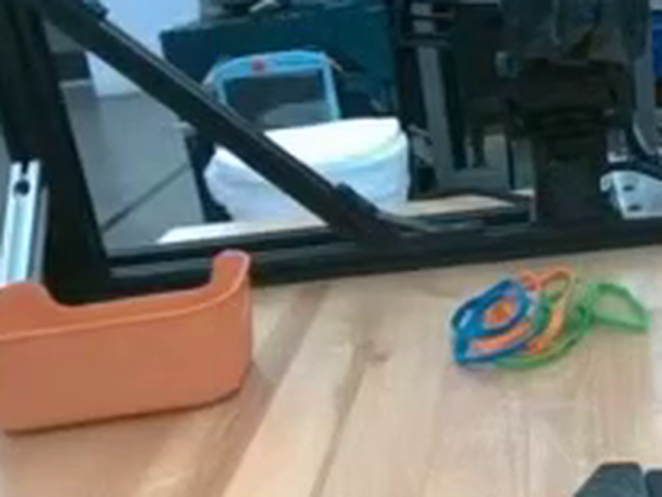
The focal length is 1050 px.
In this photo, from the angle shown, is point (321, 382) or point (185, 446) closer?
point (185, 446)

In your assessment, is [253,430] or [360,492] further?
[253,430]

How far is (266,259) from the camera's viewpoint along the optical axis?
77.9 centimetres

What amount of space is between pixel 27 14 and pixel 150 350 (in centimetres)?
28.3

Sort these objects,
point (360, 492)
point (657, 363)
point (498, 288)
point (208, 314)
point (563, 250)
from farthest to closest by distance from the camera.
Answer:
point (563, 250), point (498, 288), point (208, 314), point (657, 363), point (360, 492)

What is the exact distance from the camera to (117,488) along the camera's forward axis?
51.9 centimetres

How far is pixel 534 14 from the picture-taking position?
0.524 metres

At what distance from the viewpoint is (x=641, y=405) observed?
1.610ft

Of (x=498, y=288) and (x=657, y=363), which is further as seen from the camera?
(x=498, y=288)

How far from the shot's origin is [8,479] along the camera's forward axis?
55.5 cm

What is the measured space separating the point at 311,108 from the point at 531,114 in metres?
2.060

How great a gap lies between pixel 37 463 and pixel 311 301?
22.6 cm

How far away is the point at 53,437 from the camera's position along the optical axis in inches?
23.32

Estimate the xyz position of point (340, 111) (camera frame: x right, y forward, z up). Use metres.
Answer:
(0.037, 2.743, 0.344)

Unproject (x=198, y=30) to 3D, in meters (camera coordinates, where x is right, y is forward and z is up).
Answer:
(-0.313, 2.811, 0.542)

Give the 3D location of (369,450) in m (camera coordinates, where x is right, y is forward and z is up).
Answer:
(0.019, 0.505, -0.097)

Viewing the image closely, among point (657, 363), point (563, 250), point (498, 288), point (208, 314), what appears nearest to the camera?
point (657, 363)

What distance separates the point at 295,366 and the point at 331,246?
16.9 cm

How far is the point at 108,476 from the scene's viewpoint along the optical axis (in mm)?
536

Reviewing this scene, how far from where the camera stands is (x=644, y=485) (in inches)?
3.75

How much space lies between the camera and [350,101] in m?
2.744

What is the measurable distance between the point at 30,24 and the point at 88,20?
0.040 m

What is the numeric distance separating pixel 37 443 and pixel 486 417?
0.795ft
